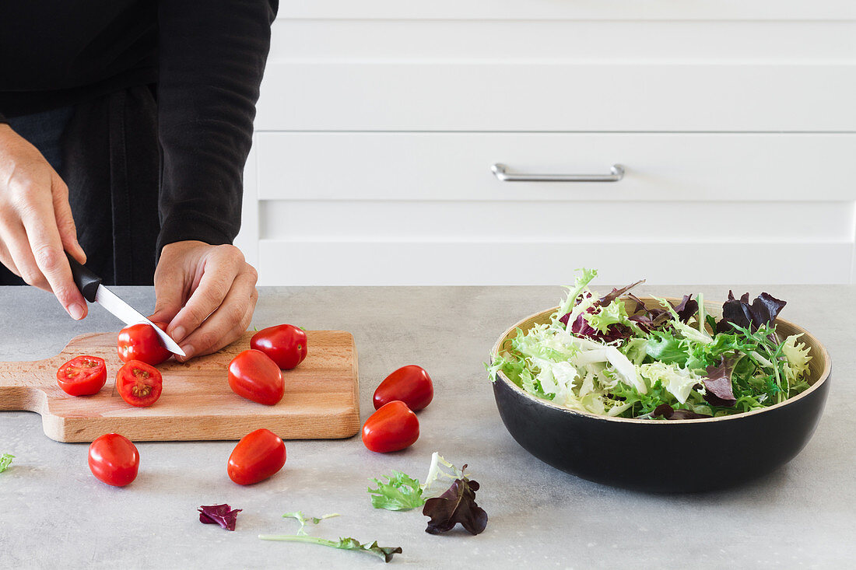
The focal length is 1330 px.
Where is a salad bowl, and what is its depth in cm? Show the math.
Location: (664, 438)
Opposite edges: (506, 428), (812, 431)
Size in pixels = √((812 - 506)² + (431 - 428)²) = 306 px
True size ≈ 23.8 cm
Distance from the camera = focal length · true size / size in pixels = 1330 · 23.8 / 306 = 103.4 cm
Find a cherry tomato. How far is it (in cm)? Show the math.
Location: (256, 457)
Opposite edges: (230, 478), (279, 438)
Size in pixels = √((279 - 230)² + (478 - 438)²) = 63 px
True size ≈ 5.2 cm
Distance from the camera = focal length · true size / size in pixels = 1330 · 5.2 / 63 = 109.8 cm
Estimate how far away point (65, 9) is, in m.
1.629
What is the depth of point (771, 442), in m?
1.032
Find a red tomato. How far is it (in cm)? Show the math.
Location: (405, 388)
Opposite edges: (375, 393), (433, 384)
Size in pixels = √((433 - 375)² + (393 - 384)²) = 59 px
True size ≈ 5.4 cm
Distance from the camera = focal length · true size / size in pixels = 1330 · 5.4 / 59 = 121.7 cm
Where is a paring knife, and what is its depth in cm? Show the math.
Location: (114, 302)
Opposite edges: (65, 254), (185, 355)
Size in pixels = √((185 - 65)² + (355 - 254)²) = 157 px
True size ≈ 15.8 cm
Distance from the camera = focal length · true size / size in pixels = 1330 · 15.8 / 157 = 133.8 cm
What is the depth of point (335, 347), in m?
1.340
